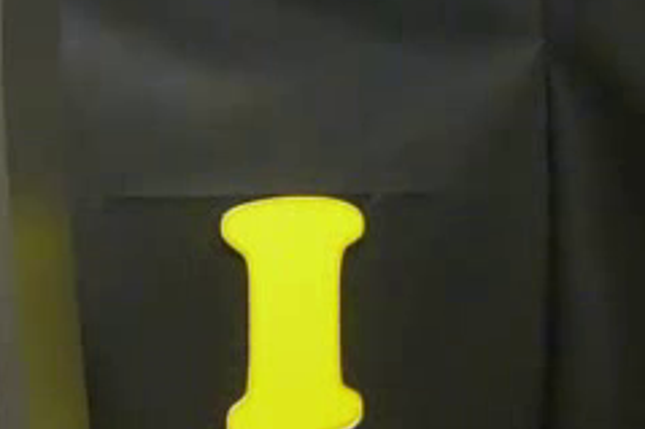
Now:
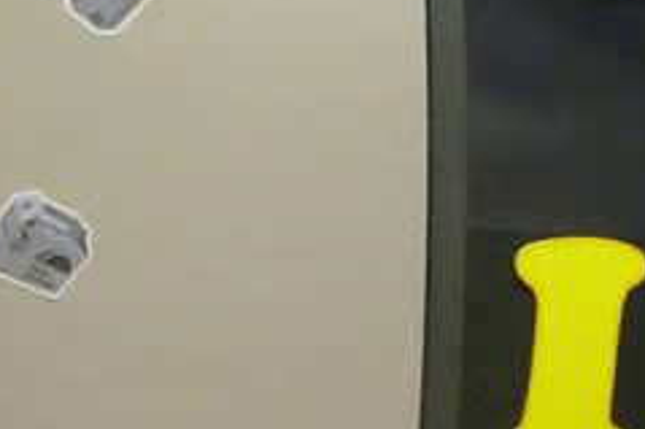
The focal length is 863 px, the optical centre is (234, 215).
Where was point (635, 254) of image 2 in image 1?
[349, 211]
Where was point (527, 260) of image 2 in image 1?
[233, 224]
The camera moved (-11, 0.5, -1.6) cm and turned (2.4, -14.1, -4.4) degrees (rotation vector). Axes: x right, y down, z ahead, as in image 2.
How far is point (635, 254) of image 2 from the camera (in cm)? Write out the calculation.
Match in image 1: (349, 211)
Lens distortion: too large to triangulate
Estimated depth: about 96.4 cm
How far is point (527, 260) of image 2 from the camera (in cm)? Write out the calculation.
Match in image 1: (233, 224)
Lens distortion: too large to triangulate
Estimated depth: about 97.6 cm
